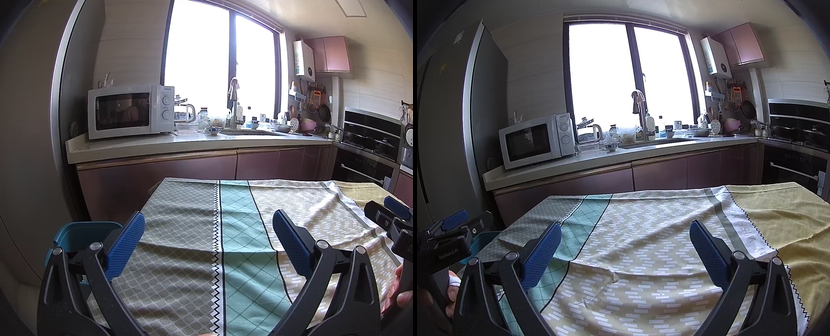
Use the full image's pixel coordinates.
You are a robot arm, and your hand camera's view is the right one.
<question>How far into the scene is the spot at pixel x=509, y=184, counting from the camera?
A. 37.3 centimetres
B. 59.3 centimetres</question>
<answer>B.</answer>
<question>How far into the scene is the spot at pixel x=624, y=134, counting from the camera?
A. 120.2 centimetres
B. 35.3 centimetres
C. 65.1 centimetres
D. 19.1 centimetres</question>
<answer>A.</answer>
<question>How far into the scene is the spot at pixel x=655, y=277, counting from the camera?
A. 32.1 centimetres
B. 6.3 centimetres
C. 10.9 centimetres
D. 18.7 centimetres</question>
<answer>D.</answer>
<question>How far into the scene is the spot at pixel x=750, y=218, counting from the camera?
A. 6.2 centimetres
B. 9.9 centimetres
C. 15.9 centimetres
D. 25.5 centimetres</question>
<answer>D.</answer>
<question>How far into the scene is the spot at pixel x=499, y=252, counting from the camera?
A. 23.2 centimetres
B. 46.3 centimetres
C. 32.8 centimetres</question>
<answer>A.</answer>
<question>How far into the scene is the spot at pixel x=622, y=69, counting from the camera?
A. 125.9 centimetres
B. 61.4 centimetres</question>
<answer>A.</answer>
